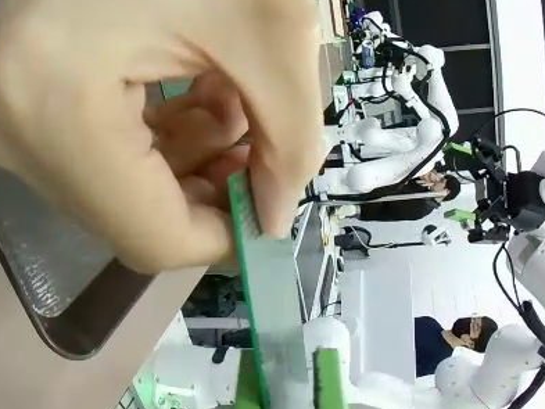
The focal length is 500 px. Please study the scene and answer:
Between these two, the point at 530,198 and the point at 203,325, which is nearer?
the point at 530,198

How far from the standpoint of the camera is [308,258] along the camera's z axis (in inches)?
90.66

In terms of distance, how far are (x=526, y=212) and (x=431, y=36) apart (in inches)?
220.15

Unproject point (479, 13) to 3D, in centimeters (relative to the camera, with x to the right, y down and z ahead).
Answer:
(241.8, -229.0, 529.0)

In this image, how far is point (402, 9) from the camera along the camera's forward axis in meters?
5.57

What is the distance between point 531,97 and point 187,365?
18.510 ft

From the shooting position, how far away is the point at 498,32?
5.16m

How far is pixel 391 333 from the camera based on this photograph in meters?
2.30

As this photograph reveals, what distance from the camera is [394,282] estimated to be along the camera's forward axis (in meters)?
2.60

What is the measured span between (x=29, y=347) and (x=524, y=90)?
19.644 feet

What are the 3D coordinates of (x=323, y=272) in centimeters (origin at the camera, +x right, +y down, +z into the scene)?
(26.6, 35.3, 258.2)

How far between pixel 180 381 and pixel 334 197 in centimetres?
122.8

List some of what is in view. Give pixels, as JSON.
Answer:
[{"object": "PCB", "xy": [272, 344]}]

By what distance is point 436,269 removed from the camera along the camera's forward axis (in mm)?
4530

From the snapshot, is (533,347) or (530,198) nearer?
(530,198)

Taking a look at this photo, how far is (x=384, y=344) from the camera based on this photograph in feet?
7.41

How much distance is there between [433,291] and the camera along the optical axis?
426.9 centimetres

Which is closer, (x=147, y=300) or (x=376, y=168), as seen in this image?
(x=147, y=300)
